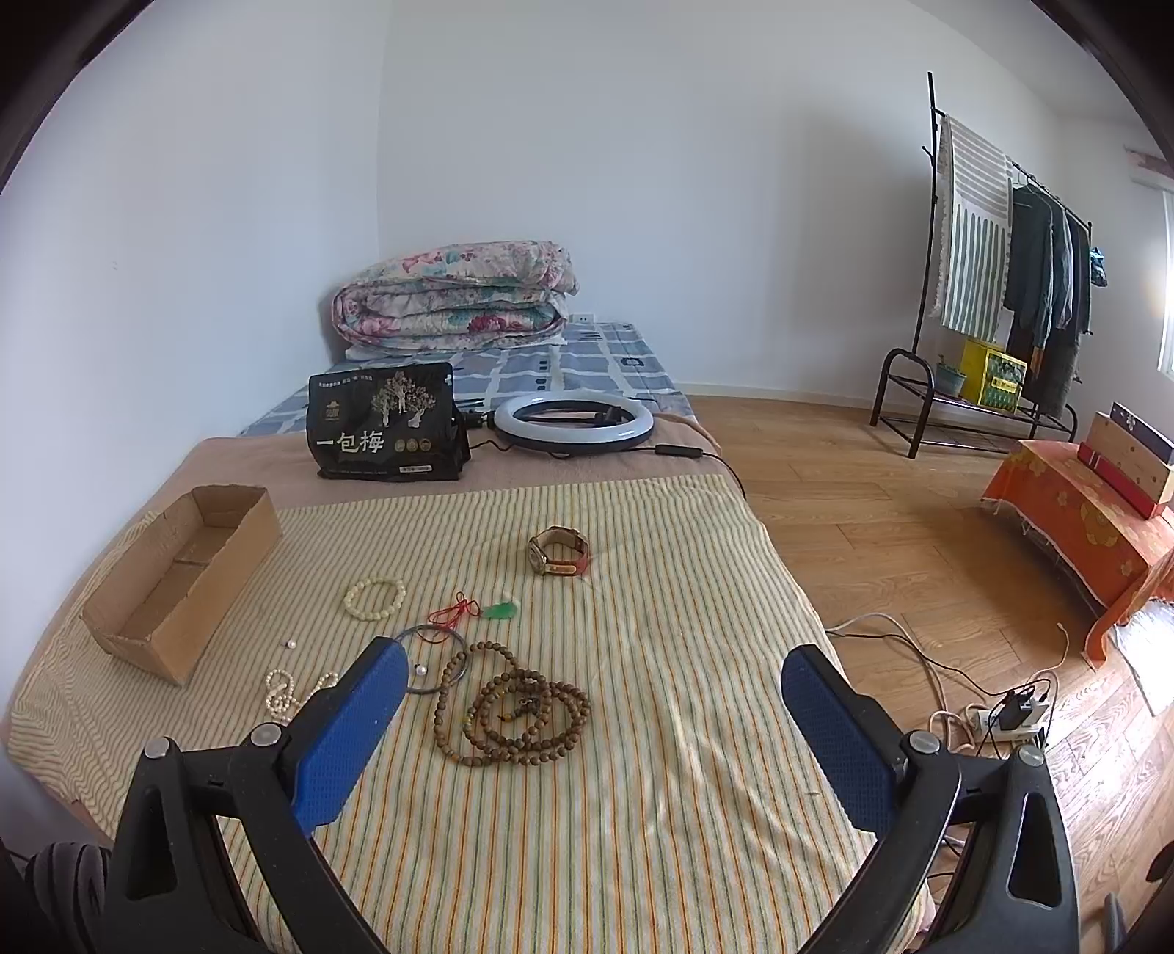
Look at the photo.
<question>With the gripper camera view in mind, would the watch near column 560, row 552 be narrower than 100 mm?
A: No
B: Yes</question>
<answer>B</answer>
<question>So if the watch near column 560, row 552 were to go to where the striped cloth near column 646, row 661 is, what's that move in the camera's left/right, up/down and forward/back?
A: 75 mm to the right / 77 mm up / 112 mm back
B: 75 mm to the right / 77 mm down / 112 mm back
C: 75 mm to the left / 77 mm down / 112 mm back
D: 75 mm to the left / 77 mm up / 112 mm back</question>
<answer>B</answer>
